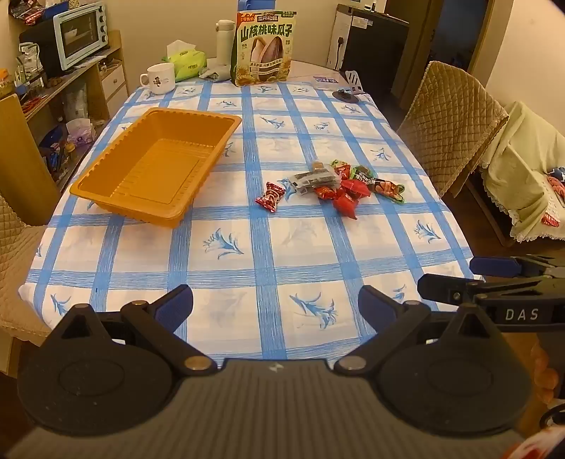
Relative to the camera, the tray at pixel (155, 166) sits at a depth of 45.9 cm.
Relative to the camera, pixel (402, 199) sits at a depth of 45.4 cm.
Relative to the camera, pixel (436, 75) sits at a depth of 81.4 cm.
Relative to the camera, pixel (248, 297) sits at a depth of 32.1 cm.
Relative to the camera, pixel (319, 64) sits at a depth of 132.5 cm.
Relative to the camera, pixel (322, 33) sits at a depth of 116.9 cm.
